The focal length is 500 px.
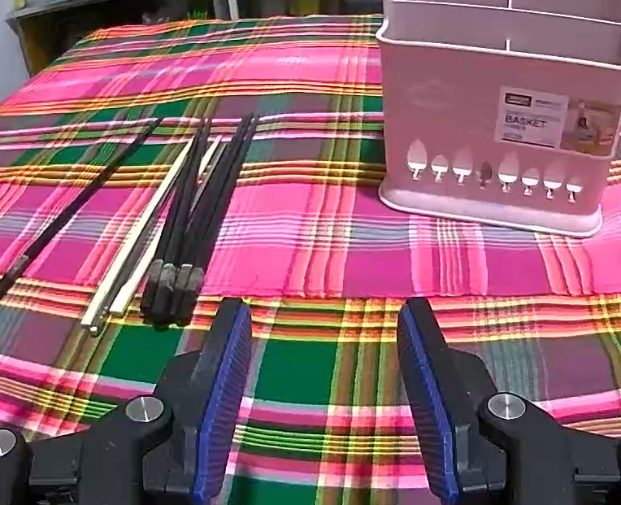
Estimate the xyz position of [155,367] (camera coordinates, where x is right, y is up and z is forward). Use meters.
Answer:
(-0.075, -0.058, 0.235)

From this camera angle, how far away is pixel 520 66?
0.23 metres

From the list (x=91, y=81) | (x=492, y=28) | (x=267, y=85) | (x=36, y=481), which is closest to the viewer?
(x=36, y=481)

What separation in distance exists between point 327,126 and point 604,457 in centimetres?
36.1

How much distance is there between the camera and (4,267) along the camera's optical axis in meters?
0.30

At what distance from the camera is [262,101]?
44.2 cm

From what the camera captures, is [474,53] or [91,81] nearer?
[474,53]

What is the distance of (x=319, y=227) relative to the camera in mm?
303

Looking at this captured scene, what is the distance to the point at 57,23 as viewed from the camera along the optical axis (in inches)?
55.72

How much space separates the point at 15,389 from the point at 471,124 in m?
0.29

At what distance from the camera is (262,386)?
0.22 metres

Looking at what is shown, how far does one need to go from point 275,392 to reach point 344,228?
0.385 ft

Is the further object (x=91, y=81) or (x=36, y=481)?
(x=91, y=81)

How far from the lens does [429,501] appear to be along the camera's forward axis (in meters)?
0.17

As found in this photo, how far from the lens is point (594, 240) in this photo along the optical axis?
0.27 m

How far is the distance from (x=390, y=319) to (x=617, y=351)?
0.380 ft

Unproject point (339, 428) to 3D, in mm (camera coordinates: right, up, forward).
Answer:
(12, -74, 201)

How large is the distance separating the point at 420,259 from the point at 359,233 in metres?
0.04

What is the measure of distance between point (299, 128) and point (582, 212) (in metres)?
0.23

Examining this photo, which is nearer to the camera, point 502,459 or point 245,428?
point 502,459

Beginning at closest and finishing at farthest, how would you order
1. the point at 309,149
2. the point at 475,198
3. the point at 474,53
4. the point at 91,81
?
1. the point at 474,53
2. the point at 475,198
3. the point at 309,149
4. the point at 91,81

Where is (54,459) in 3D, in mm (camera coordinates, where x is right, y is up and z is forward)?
(-43, -36, 72)

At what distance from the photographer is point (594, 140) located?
23.6 cm
